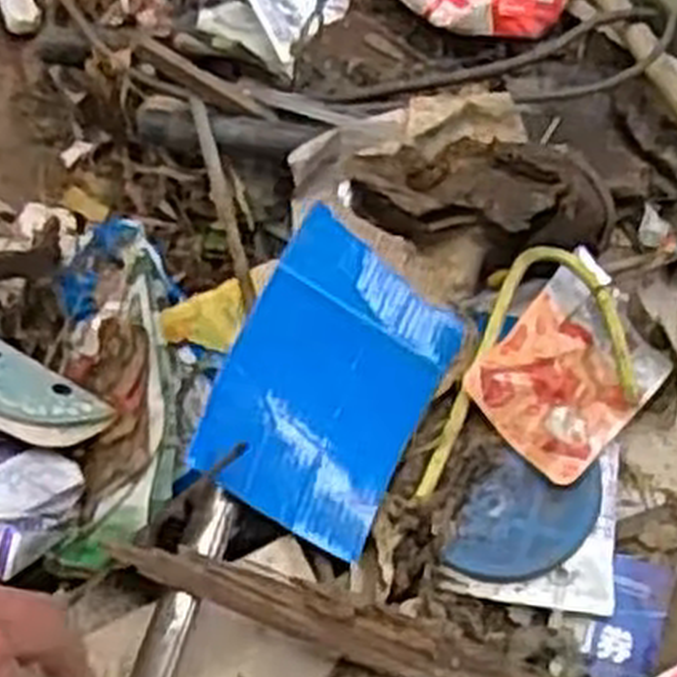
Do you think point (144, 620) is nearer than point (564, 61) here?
Yes

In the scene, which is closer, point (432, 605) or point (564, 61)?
point (432, 605)

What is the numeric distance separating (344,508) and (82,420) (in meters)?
0.12

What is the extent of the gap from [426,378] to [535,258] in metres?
0.09

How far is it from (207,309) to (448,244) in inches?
4.83

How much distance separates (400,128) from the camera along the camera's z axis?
56.2 cm

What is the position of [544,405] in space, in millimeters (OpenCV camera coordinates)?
(98, 32, 555)

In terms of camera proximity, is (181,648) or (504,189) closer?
(181,648)

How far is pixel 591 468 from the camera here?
1.793 ft

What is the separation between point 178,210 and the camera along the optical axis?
0.61 m

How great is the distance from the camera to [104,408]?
21.08 inches

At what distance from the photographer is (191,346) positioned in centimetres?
55.5

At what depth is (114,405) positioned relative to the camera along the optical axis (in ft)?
1.75

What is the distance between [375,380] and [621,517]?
137 millimetres

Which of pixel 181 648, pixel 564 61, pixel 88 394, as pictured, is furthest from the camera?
pixel 564 61

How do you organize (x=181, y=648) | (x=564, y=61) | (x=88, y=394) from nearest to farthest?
1. (x=181, y=648)
2. (x=88, y=394)
3. (x=564, y=61)

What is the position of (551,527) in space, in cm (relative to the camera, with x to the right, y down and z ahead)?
(9.7, 8.6, 53.7)

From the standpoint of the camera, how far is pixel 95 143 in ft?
2.24

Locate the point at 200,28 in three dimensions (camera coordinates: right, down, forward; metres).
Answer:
(-0.075, -0.170, 0.644)

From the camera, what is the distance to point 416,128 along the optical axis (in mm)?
561

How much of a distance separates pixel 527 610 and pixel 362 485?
95mm

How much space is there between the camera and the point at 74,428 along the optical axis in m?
0.53

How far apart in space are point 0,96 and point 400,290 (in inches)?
12.29
